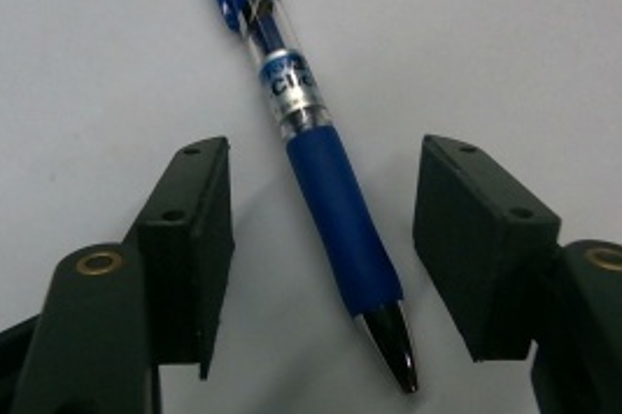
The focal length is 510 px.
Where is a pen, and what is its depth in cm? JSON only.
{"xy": [369, 282], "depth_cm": 9.8}
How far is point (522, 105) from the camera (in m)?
0.117
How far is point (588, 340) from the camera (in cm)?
6.2
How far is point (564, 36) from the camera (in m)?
0.124
